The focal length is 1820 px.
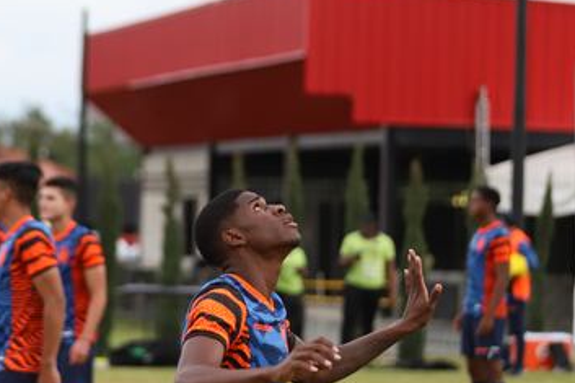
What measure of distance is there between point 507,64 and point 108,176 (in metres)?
10.0

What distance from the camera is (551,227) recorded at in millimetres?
30392

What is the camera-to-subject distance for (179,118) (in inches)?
1723

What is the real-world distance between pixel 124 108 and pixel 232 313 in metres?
40.8

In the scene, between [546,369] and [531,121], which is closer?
[546,369]

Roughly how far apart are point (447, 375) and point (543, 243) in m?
4.97

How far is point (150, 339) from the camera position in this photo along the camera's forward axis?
27.6 meters

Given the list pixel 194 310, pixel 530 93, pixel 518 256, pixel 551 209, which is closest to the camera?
pixel 194 310

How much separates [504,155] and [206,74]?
6.56m

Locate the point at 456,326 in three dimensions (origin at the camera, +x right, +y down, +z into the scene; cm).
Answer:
(159, 127, 1720)

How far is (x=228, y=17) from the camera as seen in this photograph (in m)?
37.4

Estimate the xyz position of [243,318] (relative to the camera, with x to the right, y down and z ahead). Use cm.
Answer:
(-13, 37, 529)

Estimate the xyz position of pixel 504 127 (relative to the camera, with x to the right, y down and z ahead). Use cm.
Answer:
(435, -128, 3684)

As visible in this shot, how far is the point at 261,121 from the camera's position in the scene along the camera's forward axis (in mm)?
39511

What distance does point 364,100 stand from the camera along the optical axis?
34.9 metres

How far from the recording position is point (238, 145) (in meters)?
42.3

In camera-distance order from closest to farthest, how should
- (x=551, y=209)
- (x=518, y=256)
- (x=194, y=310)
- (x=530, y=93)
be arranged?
(x=194, y=310), (x=518, y=256), (x=551, y=209), (x=530, y=93)

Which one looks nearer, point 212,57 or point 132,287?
point 132,287

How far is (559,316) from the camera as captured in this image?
32.4 meters

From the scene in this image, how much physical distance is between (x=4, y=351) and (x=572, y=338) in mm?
18718

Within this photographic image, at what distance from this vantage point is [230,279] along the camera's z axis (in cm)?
540

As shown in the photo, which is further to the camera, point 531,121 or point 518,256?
point 531,121

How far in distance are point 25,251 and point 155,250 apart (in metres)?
38.9
